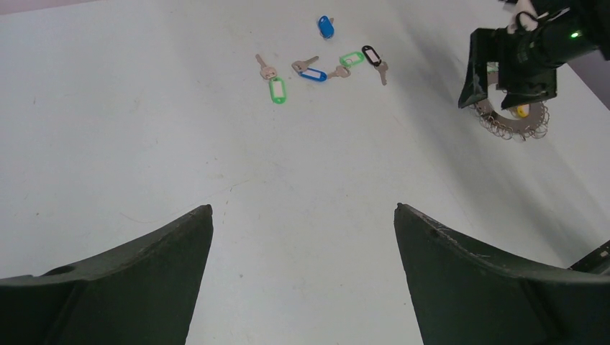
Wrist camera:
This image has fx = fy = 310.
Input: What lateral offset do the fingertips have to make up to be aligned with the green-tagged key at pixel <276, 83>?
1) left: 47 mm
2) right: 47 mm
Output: 1
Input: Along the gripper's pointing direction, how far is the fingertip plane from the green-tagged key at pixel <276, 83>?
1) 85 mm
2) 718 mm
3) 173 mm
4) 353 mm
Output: 4
